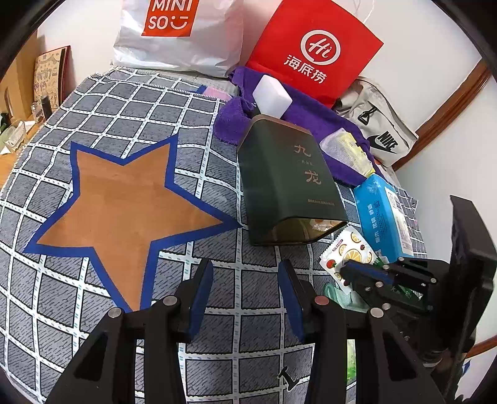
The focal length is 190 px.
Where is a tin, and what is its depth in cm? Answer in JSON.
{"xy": [289, 186], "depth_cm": 13.9}
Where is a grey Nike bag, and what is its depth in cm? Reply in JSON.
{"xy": [379, 134], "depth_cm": 39.0}
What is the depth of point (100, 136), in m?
0.15
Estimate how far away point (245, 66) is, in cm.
31.5
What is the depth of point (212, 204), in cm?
17.2
